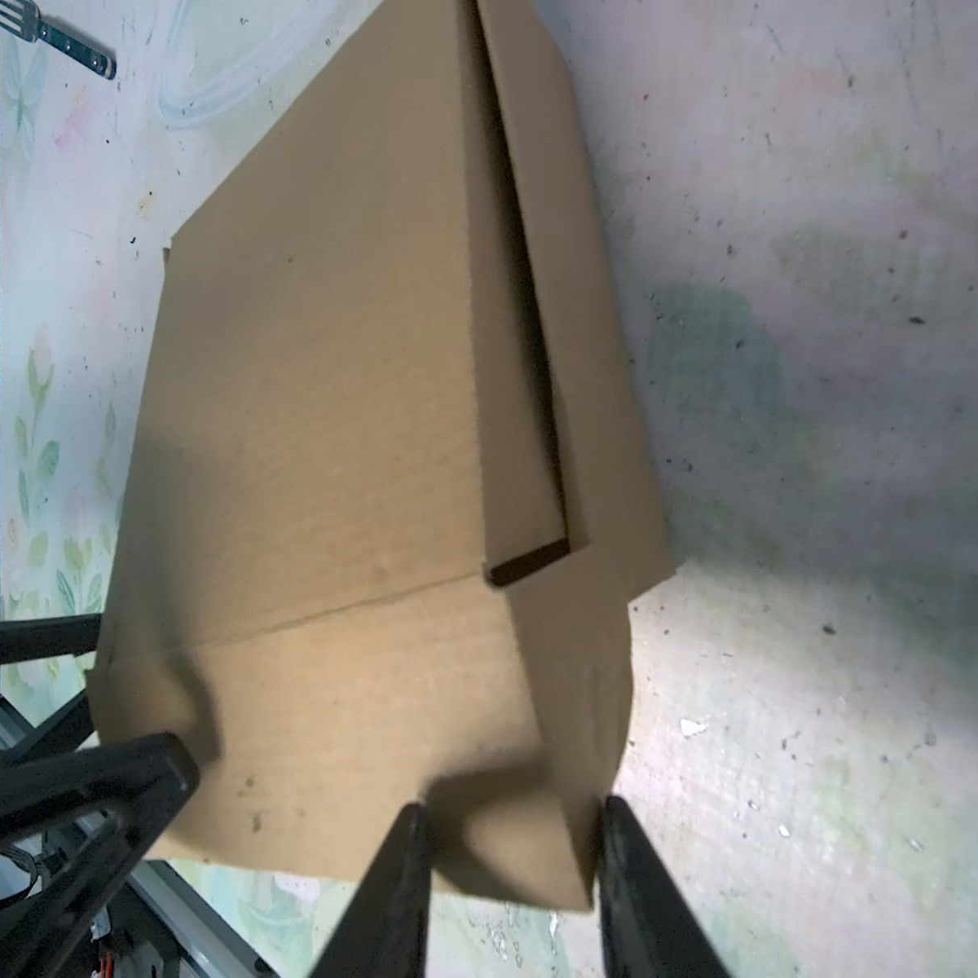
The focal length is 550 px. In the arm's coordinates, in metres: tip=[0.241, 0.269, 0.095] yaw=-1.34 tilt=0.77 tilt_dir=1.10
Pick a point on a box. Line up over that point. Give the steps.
Box: pixel (391, 538)
Going straight down, the gripper lands at: (499, 828)
Offset right in the image ≈ -0.016 m
Offset up in the image ≈ 0.046 m
Image right, in the arm's axes = (cos(yaw), sin(yaw)) = (cos(-1.34), sin(-1.34)) = (0.229, -0.973)
Image up, in the arm's axes = (-sin(yaw), cos(yaw)) = (0.973, 0.229)
Move = offset right · image right + offset up · image up = -0.016 · (0.229, -0.973) + 0.046 · (0.973, 0.229) = (0.041, 0.026) m
New position = tip + move = (0.241, 0.269) + (0.041, 0.026) = (0.282, 0.295) m
Distance to move = √(0.041² + 0.026²) = 0.049 m
Already lined up (within 0.02 m)? 0.049 ≥ 0.02, so no
